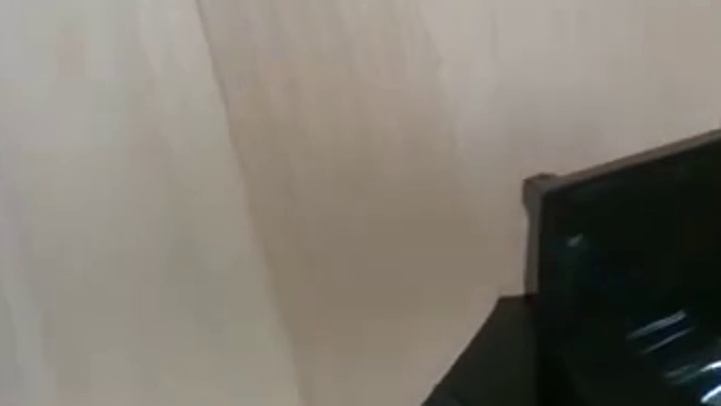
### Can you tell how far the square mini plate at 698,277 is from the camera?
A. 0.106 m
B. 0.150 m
A.

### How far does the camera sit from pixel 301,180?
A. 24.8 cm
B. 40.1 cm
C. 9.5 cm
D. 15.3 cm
D.

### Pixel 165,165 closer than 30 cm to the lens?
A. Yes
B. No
A.

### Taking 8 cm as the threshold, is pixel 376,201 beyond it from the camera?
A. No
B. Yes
B.

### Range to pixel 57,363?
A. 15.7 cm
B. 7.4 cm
A.

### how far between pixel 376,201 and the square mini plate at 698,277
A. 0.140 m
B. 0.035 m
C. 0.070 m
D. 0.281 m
C.

